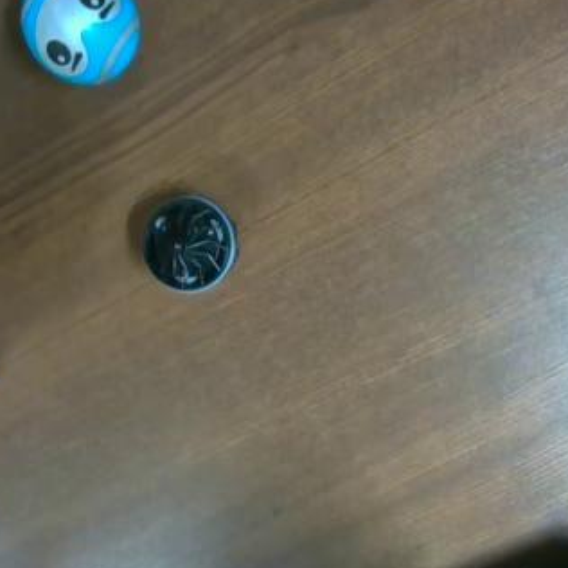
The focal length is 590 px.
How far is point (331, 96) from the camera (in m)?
0.319
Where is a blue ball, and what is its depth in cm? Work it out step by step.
Location: (79, 8)
Endpoints: (22, 22), (139, 22)
Span in the image = 139 - 22 = 117 px
Actual span ≈ 5.7 cm
Distance from the camera = focal length * actual span / span in the image = 590 * 5.7 / 117 = 28.7 cm
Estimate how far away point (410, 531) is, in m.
0.336
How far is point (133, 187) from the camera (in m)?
0.343
